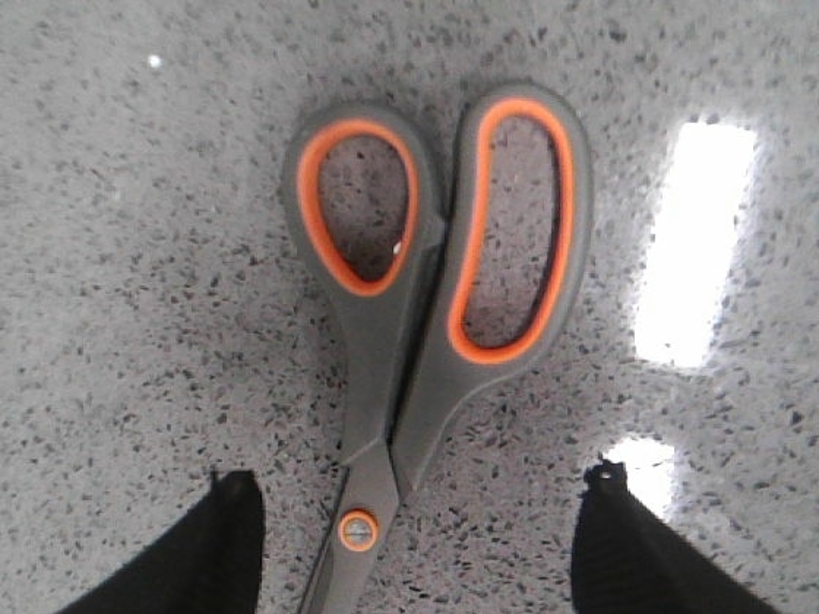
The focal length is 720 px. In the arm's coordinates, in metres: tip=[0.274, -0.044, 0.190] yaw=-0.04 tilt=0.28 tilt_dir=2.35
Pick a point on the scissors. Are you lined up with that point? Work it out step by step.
Scissors: pixel (416, 364)
Going straight down, the gripper lands at: (469, 410)
Error right in the image ~ -0.014 m
Error up in the image ~ 0.010 m
Image right, in the arm's axes = (cos(yaw), sin(yaw)) = (cos(-0.04), sin(-0.04)) = (0.999, -0.040)
Image up, in the arm's axes = (-sin(yaw), cos(yaw)) = (0.040, 0.999)
Move = error right * image right + error up * image up = -0.014 * (0.999, -0.040) + 0.010 * (0.040, 0.999) = (-0.014, 0.011) m
New position = tip + move = (0.274, -0.044) + (-0.014, 0.011) = (0.260, -0.033) m
Length of the move = sqrt((-0.014)**2 + 0.011**2) = 0.018 m
Lined up (within 0.02 m)? 0.018 < 0.02, so yes
